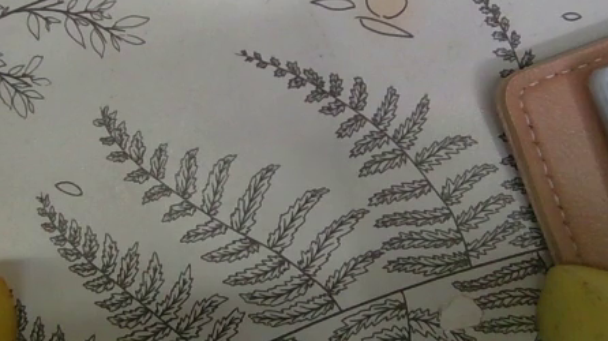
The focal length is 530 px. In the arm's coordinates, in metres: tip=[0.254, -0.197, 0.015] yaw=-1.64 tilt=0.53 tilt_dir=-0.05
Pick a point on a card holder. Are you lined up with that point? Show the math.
Card holder: pixel (566, 158)
Where the gripper would land: (276, 295)
Gap right in the image ~ 0.051 m
Gap up in the image ~ 0.024 m
Image right, in the arm's axes = (cos(yaw), sin(yaw)) = (cos(-1.64), sin(-1.64)) = (-0.069, -0.998)
Image up, in the arm's axes = (-sin(yaw), cos(yaw)) = (0.998, -0.069)
Move = gap right * image right + gap up * image up = 0.051 * (-0.069, -0.998) + 0.024 * (0.998, -0.069) = (0.020, -0.053) m
Goal = tip + move = (0.254, -0.197) + (0.020, -0.053) = (0.274, -0.250) m
Distance to move = sqrt(0.020**2 + (-0.053)**2) = 0.057 m
Lined up (within 0.02 m)? 0.057 >= 0.02, so no
